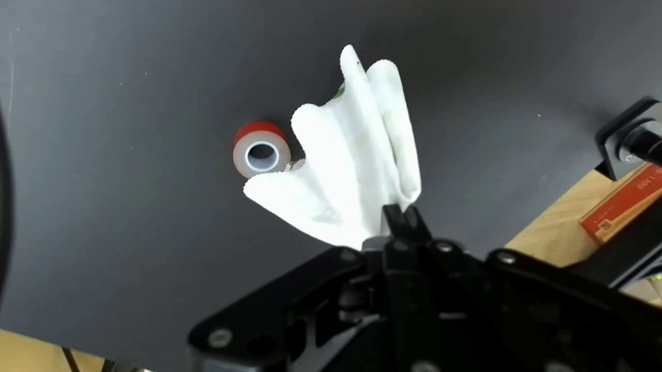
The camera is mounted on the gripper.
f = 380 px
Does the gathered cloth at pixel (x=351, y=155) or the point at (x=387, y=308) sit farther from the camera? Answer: the gathered cloth at pixel (x=351, y=155)
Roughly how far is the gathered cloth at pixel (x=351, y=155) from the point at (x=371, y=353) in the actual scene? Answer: 4.7 inches
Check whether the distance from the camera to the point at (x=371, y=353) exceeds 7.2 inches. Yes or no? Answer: no
